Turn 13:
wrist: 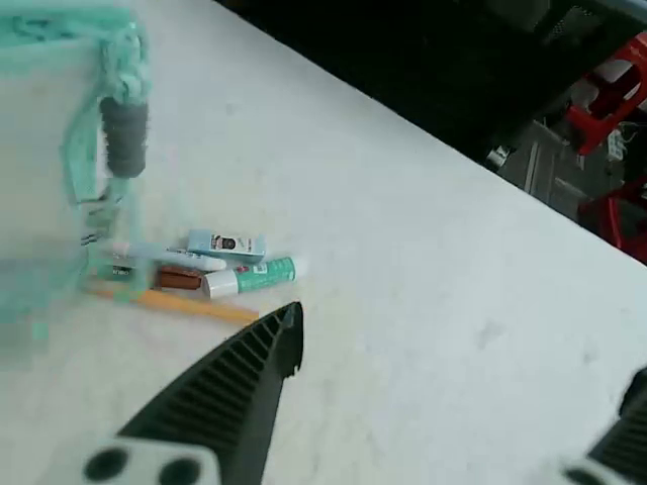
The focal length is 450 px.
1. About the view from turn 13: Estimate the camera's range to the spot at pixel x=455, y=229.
19.2 inches
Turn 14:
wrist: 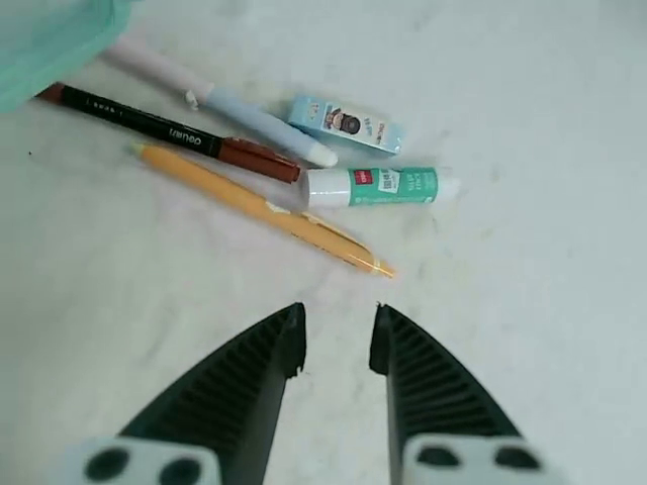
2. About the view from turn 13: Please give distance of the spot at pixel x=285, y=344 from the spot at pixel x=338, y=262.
11.8 inches
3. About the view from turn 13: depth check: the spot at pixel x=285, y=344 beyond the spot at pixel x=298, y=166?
No
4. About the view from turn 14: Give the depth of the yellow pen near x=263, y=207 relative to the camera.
9.5 inches
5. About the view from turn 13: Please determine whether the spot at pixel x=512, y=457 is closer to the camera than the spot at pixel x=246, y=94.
Yes
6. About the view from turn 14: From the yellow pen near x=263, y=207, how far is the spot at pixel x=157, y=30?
4.2 inches
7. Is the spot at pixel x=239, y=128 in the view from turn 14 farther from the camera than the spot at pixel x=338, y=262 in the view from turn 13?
No
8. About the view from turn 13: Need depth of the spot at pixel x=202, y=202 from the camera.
15.8 inches
